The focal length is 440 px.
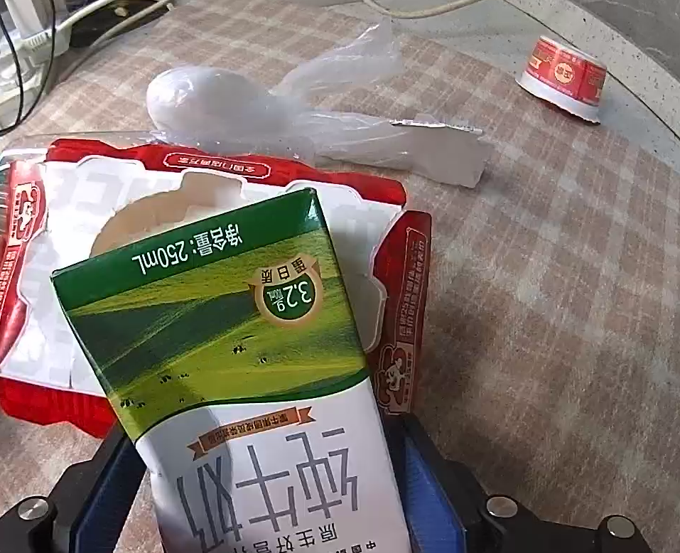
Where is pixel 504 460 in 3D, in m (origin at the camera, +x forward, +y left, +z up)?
(0.144, -0.063, -0.066)

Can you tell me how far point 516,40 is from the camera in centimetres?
36.6

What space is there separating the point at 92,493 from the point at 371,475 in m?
0.062

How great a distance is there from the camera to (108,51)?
334 mm

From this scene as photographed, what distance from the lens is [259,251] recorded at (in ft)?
0.308

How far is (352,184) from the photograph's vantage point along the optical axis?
0.148 meters

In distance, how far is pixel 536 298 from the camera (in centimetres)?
19.2

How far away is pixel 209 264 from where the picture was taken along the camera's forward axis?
0.091m

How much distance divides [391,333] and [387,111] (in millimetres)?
179

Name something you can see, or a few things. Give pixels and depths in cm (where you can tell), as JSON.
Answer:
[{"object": "clear bag", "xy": [276, 112]}, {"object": "small red cup", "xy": [565, 75], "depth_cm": 25.5}, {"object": "green-and-white milk carton", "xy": [247, 395], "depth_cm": 9.1}, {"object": "red box", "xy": [389, 289], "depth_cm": 14.0}]

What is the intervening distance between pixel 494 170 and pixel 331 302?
0.605 ft

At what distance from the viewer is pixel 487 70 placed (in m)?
0.300

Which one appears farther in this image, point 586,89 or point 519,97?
point 519,97

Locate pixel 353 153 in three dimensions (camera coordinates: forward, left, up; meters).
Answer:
(0.211, -0.008, 0.061)

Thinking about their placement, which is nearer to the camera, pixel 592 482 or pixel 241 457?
pixel 241 457

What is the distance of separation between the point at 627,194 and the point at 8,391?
337 mm

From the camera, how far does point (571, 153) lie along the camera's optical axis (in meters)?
0.256

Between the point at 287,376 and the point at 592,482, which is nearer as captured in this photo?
the point at 287,376
